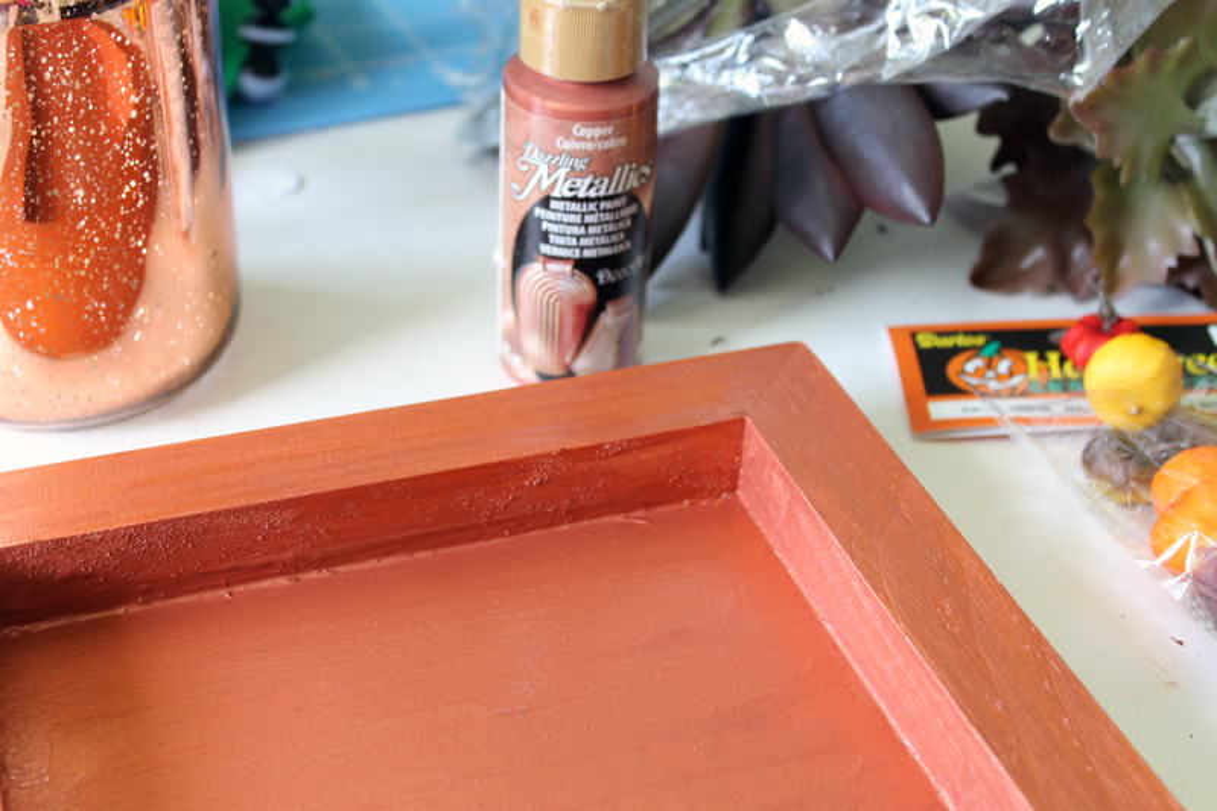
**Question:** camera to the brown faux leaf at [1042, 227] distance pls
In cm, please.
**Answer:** 47 cm

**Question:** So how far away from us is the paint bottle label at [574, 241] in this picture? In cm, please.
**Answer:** 40 cm

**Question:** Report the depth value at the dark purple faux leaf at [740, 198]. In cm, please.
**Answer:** 46 cm

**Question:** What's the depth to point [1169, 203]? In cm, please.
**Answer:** 45 cm

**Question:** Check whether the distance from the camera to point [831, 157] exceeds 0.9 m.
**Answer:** no

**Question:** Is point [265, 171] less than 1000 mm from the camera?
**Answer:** yes

